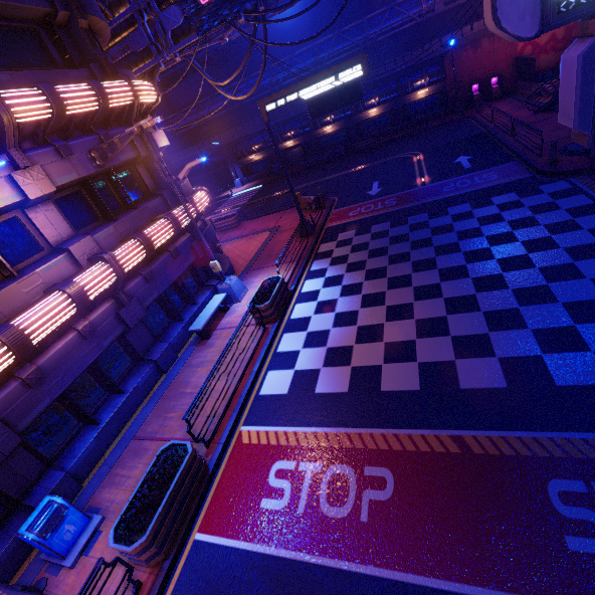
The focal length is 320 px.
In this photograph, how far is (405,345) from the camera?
935 centimetres

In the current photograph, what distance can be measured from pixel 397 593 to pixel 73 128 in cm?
1413

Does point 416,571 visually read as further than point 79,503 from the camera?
No

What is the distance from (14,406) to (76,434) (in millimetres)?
2251

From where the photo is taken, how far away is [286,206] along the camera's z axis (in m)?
26.7

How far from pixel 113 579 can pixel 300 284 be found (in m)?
11.0

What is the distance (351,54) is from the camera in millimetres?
32325

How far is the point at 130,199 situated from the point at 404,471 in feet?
41.0

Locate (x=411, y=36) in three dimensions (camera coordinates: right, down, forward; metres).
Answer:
(10.75, -24.66, 30.40)

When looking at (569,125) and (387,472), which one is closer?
(569,125)

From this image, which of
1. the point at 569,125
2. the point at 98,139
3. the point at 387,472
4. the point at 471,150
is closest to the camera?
the point at 569,125

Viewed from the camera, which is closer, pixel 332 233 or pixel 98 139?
pixel 98 139

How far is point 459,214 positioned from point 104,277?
14560 mm

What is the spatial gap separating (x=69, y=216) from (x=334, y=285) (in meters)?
9.79

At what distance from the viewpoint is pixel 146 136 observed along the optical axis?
501 inches

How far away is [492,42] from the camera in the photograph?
2938 cm

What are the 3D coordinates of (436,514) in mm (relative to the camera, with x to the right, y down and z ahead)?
(2461, 3841, 5789)

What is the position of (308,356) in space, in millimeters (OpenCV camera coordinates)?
(330, 1902, 10425)

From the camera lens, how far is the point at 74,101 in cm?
953

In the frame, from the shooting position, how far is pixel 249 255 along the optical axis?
19.5m

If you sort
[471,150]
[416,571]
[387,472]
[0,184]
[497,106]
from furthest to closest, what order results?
1. [497,106]
2. [471,150]
3. [0,184]
4. [387,472]
5. [416,571]

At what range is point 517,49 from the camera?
1153 inches

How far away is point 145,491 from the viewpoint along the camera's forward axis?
6.97 metres
